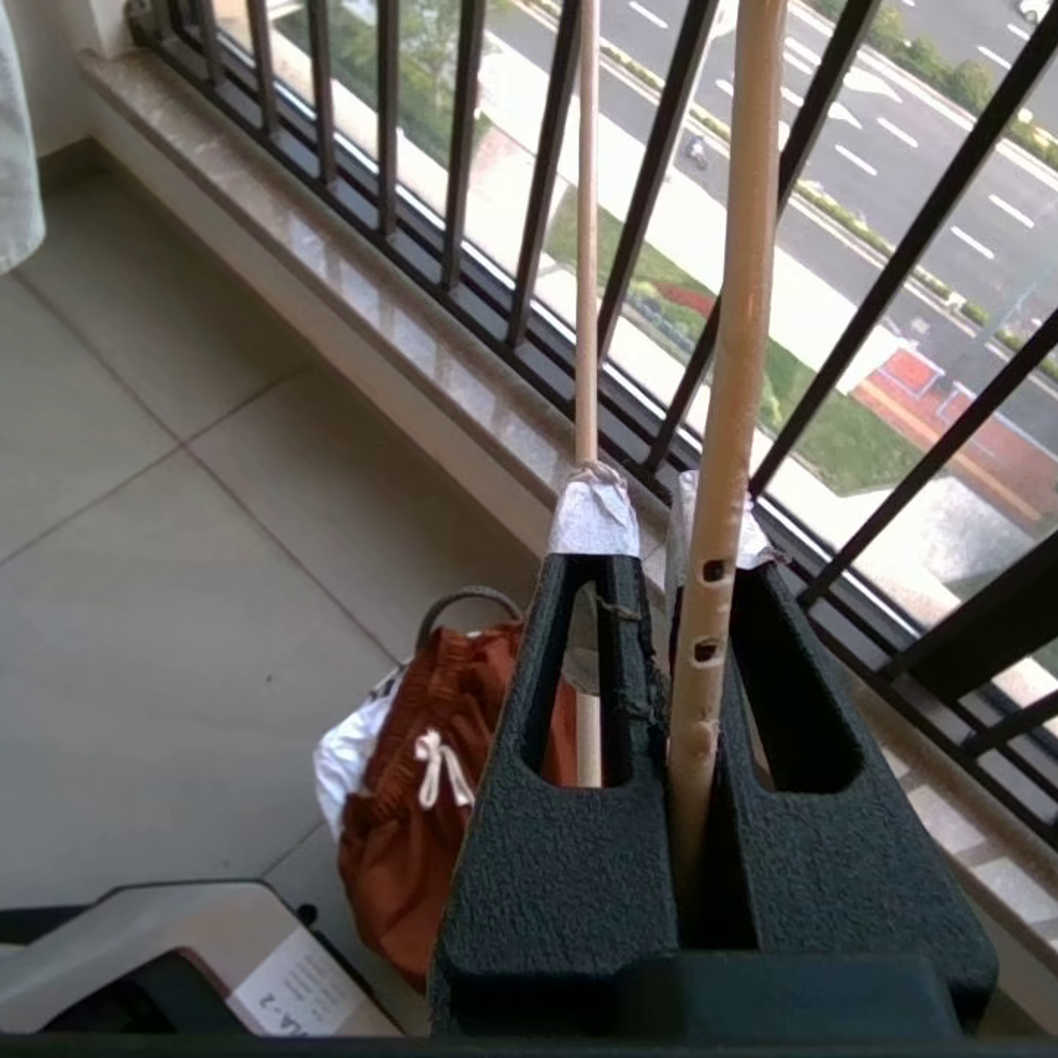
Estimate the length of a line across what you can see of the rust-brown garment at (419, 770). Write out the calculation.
Actual span ≈ 30.9 cm
Opposite edges: (371, 947), (458, 632)
Span in pixels = sqrt((458 - 371)^2 + (947 - 632)^2) = 327 px
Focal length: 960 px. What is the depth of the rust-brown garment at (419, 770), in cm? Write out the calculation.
Depth = focal length * actual span / span in pixels = 960 * 30.9 / 327 = 90.7 cm
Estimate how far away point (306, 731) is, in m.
1.302
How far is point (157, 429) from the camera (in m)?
1.495
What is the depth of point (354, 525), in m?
1.456
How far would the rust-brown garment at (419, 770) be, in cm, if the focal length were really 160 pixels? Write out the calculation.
Depth = focal length * actual span / span in pixels = 160 * 30.9 / 327 = 15.1 cm
